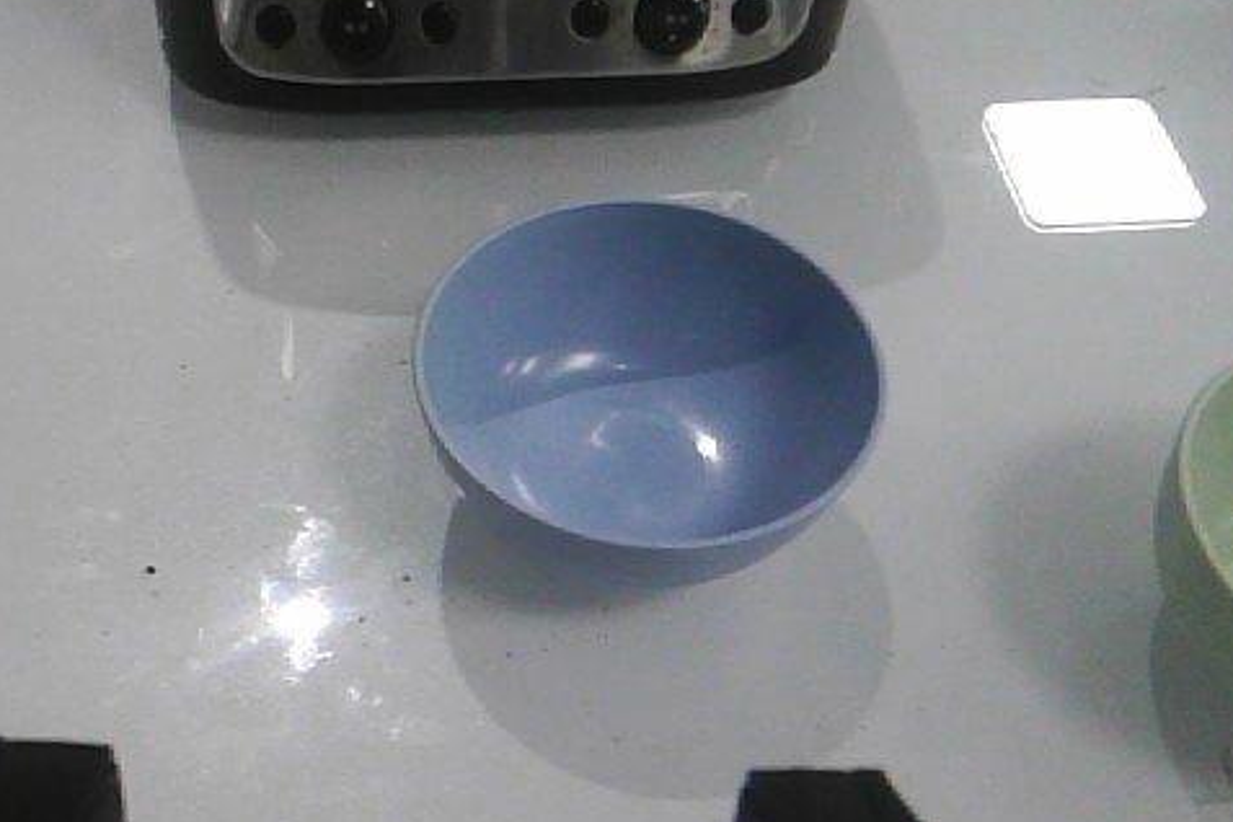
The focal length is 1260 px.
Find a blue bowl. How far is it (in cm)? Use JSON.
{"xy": [642, 373], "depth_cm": 42.5}
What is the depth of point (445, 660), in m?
0.37
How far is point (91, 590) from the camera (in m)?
0.39
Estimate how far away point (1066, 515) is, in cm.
40.5
